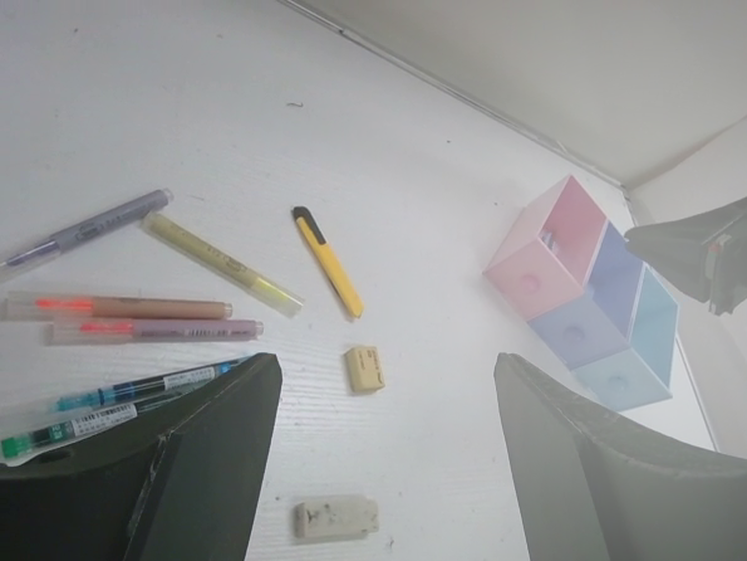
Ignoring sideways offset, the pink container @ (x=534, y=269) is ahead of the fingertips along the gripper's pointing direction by 0.257 m.
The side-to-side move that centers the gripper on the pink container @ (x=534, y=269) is 0.135 m to the right.
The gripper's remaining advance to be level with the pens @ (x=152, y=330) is 0.092 m.
